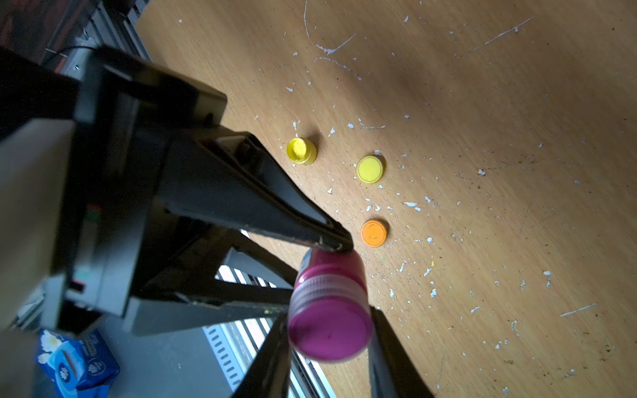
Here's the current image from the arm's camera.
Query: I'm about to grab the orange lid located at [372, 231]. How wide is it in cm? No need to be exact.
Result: Around 3 centimeters
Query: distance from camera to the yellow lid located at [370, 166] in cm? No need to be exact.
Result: Around 28 centimeters
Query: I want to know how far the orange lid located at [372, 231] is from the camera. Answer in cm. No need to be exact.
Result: Around 28 centimeters
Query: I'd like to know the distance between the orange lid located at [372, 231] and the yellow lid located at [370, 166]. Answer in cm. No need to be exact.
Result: Around 8 centimeters
